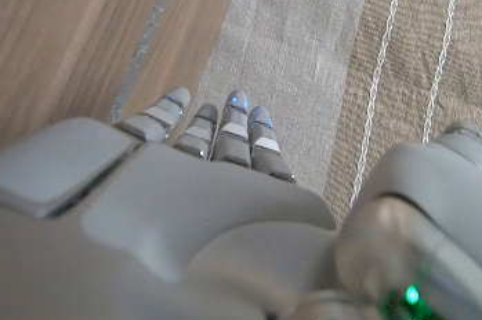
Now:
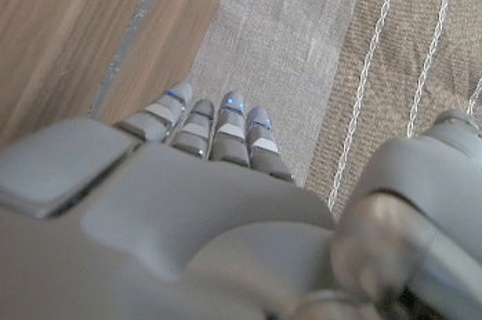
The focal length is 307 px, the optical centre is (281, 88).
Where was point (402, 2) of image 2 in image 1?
[407, 14]
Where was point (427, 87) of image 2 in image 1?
[439, 100]
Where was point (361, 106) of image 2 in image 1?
[372, 124]
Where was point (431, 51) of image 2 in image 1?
[441, 62]
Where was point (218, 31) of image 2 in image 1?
[221, 56]
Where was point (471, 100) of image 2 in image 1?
out of view
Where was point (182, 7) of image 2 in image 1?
[185, 37]
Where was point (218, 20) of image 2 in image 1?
[221, 44]
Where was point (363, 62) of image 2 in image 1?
[372, 78]
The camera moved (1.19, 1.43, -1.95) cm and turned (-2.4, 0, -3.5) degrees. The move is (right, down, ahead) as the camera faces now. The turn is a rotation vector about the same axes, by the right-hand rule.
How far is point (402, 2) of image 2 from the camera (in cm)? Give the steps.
In image 1: (407, 14)
Lens distortion: small, but non-square pixels can throw off triangulation
Estimated depth ≈ 58.1 cm
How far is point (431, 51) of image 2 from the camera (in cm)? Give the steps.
In image 1: (441, 62)
Lens distortion: small
Without the rotation = (441, 62) rotated by (2.4, 0, 3.5) degrees = (443, 59)
Shift in x = 443 - 431 = 12 px
Pixels from centre = 443 - 281 = 162 px
Depth = (focal length * move right - pixels from centre * move ahead) / shift = (307 * 1.19 - 162 * (-1.95)) / 12 = (365.33 - (-315.9)) / 12 = 681.23 / 12 = 56.8 cm
